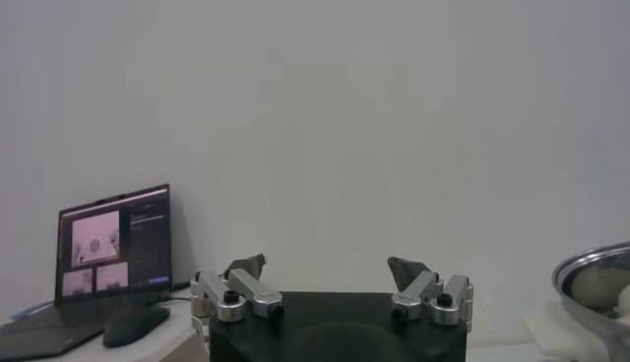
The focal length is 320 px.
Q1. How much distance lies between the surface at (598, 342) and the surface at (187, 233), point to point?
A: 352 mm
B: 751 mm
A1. B

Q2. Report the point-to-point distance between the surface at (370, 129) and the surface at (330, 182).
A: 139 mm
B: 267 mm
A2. A

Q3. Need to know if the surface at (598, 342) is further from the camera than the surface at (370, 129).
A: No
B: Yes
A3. A

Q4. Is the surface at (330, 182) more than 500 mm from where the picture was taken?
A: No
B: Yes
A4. B

